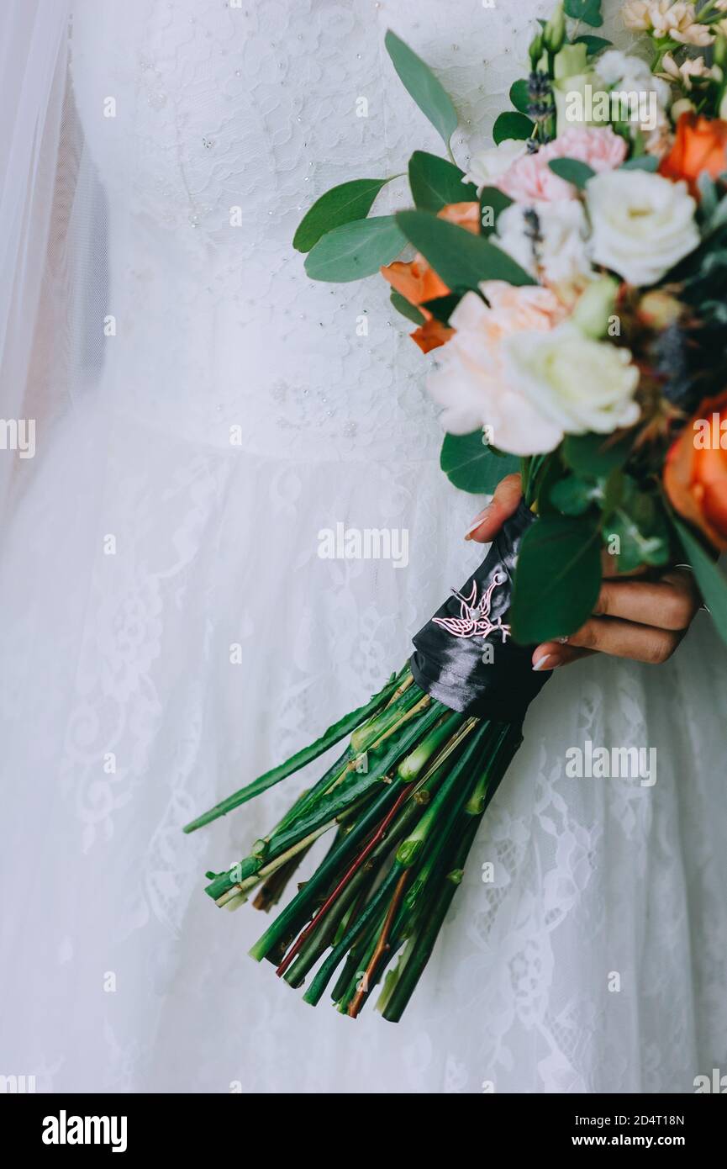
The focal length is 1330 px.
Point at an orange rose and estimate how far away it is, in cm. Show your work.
Position in the image: (428, 279)
Edges: (412, 338), (454, 203)
Size in pixels = sqrt((454 - 412)^2 + (338 - 203)^2) = 141 px
True size ≈ 6.7 cm
Distance from the camera = focal length * true size / size in pixels = 1330 * 6.7 / 141 = 63.2 cm
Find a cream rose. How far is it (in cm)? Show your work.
Position in the image: (484, 367)
Edges: (494, 444), (497, 281)
Size in pixels = sqrt((497 - 494)^2 + (444 - 281)^2) = 163 px
True size ≈ 6.8 cm
Distance from the camera = focal length * true size / size in pixels = 1330 * 6.8 / 163 = 55.5 cm
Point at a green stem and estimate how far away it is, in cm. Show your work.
Position in the image: (298, 758)
Edges: (184, 830), (401, 671)
Size in pixels = sqrt((401 - 184)^2 + (830 - 671)^2) = 269 px
True size ≈ 14.8 cm
Distance from the camera = focal length * true size / size in pixels = 1330 * 14.8 / 269 = 73.2 cm
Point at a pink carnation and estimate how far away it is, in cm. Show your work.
Position in the image: (566, 145)
Edges: (504, 192), (619, 137)
Size in pixels = sqrt((619 - 504)^2 + (192 - 137)^2) = 127 px
True size ≈ 5.5 cm
Distance from the camera = focal length * true size / size in pixels = 1330 * 5.5 / 127 = 57.6 cm
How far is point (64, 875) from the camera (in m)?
0.736
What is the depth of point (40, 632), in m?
0.791
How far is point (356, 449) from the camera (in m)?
0.778
